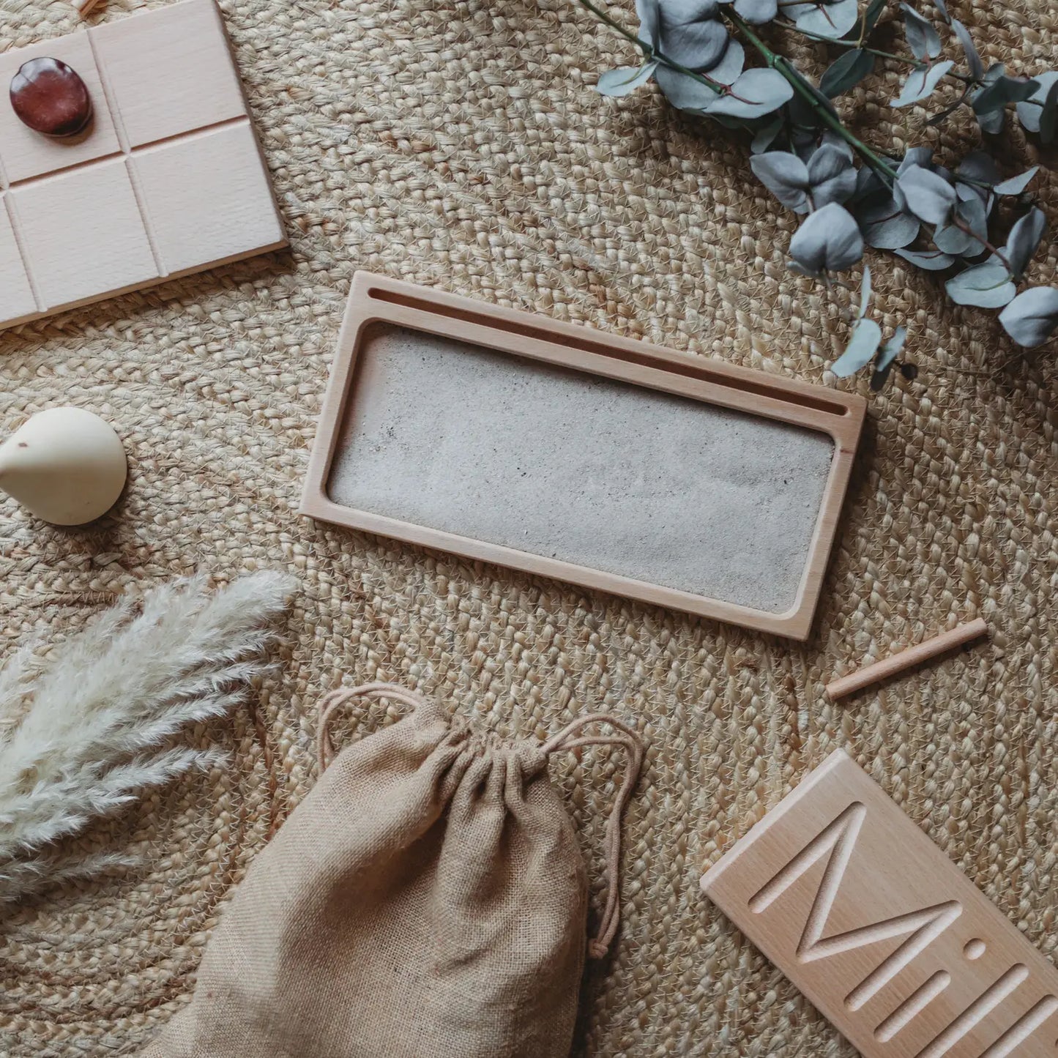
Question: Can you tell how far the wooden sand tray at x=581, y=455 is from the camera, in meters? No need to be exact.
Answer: Roughly 0.85 m.

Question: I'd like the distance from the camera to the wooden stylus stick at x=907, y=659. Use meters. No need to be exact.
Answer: I'd say 0.85 m.

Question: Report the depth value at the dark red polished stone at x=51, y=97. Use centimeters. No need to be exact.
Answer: Roughly 83 cm from the viewpoint.

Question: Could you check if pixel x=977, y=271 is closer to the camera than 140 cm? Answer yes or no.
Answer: yes

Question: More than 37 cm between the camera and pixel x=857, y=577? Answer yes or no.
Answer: yes

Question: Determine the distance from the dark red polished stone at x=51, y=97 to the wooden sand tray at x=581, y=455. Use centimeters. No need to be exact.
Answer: ~36 cm

